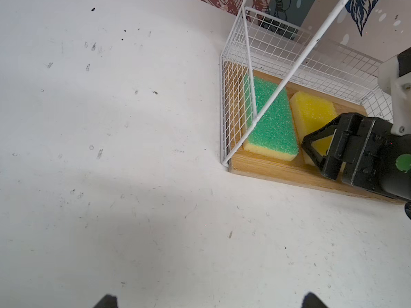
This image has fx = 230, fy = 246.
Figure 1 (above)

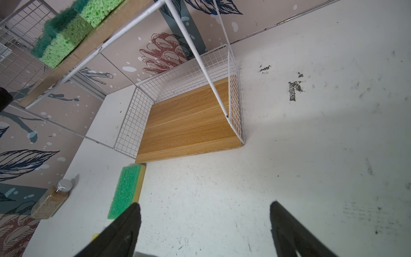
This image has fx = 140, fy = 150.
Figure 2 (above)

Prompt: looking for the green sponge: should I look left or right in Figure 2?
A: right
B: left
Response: B

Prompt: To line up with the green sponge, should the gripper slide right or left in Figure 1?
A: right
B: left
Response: A

